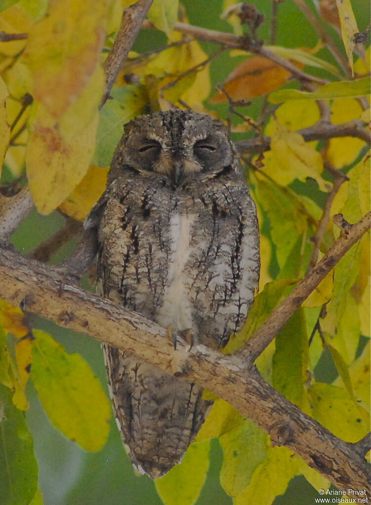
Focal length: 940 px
I'm wondering how far the green leaf at (69,393) is from the owl at (174,266). -> 8.3 cm
Give me the range from the camera to the owl at (174,266). -> 48.5 cm
Who's farther from the camera here, the green leaf at (69,393) or the surface at (43,304)? -> the green leaf at (69,393)
